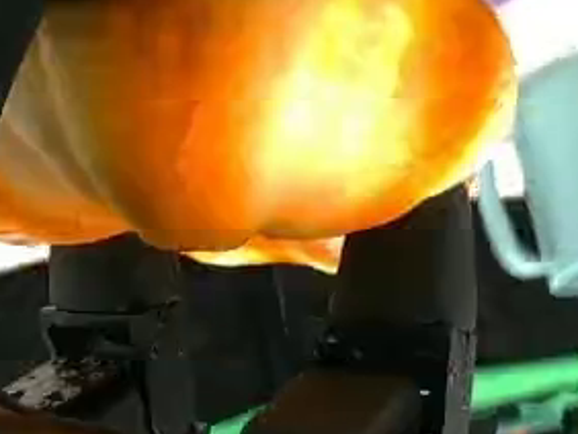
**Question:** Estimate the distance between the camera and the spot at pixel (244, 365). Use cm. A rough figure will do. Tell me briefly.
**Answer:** Estimated at 76 cm.

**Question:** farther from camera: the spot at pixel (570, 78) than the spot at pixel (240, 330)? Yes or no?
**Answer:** no

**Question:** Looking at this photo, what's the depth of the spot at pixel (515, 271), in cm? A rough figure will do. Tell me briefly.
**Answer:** Close to 35 cm.

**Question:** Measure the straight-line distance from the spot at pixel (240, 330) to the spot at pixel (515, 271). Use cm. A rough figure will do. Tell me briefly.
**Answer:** roughly 45 cm

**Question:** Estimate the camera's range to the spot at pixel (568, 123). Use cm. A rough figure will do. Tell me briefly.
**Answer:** Depth: 36 cm.

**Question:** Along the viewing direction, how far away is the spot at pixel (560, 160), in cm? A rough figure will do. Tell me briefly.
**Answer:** 36 cm from the camera.

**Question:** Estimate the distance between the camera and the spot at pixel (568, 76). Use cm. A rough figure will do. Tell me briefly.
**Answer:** About 36 cm from the camera.

